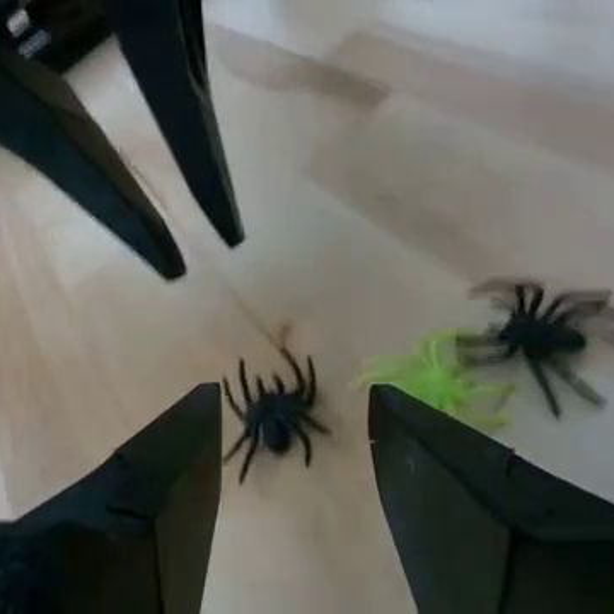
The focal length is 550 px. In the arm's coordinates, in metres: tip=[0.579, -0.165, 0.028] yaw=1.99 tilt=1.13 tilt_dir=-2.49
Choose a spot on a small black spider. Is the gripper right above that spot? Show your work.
Small black spider: pixel (273, 418)
Going straight down, the gripper lands at: (335, 454)
Error right in the picture ≈ -0.014 m
Error up in the picture ≈ 0.012 m
Picture right, in the arm's axes = (cos(yaw), sin(yaw)) = (cos(1.99), sin(1.99)) = (-0.407, 0.913)
Picture up, in the arm's axes = (-sin(yaw), cos(yaw)) = (-0.913, -0.407)
Move = error right × picture right + error up × picture up = -0.014 × (-0.407, 0.913) + 0.012 × (-0.913, -0.407) = (-0.005, -0.018) m
Target = tip + move = (0.579, -0.165) + (-0.005, -0.018) = (0.574, -0.183) m
Distance to move = √((-0.005)² + (-0.018)²) = 0.019 m
Lined up (within 0.02 m)? 0.019 < 0.02, so yes
